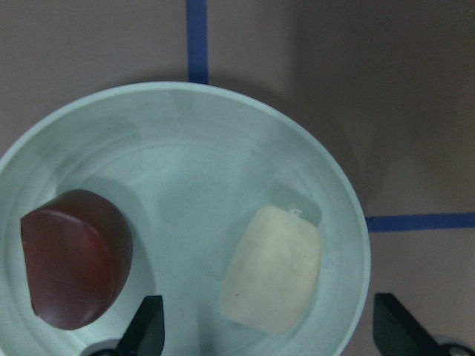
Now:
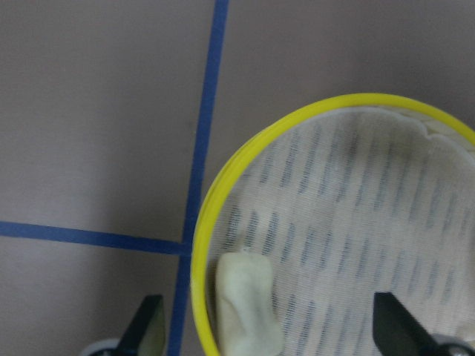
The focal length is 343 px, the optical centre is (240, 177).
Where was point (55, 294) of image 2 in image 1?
[449, 284]
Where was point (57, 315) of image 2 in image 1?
[450, 304]
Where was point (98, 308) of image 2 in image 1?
out of view
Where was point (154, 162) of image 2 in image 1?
out of view
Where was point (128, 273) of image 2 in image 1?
out of view
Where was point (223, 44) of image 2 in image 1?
out of view
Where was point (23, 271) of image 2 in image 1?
[417, 265]
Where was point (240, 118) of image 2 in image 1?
out of view
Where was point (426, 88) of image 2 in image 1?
out of view
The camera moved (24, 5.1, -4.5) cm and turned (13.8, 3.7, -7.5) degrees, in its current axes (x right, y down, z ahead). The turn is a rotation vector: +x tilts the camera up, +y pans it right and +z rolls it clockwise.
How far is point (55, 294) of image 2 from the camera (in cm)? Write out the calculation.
Match in image 1: (449, 284)
Lens distortion: small
With the camera's turn undone = (449, 284) rotated by (-13.8, -3.7, 7.5) degrees = (420, 406)
Parallax in x = 420 - 55 = 365 px
Pixels from centre = 420 - 240 = 180 px
Depth = (focal length × move right - pixels from centre × move ahead) / parallax = (343 × 24 - 180 × (-4.5)) / 365 = (8232 - (-810)) / 365 = 9042 / 365 = 24.8 cm
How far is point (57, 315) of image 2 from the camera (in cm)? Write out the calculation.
Match in image 1: (450, 304)
Lens distortion: small
With the camera's turn undone = (450, 304) rotated by (-13.8, -3.7, 7.5) degrees = (422, 431)
Parallax in x = 422 - 57 = 365 px
Pixels from centre = 422 - 240 = 182 px
Depth = (focal length × move right - pixels from centre × move ahead) / parallax = (343 × 24 - 182 × (-4.5)) / 365 = (8232 - (-819)) / 365 = 9051 / 365 = 24.8 cm
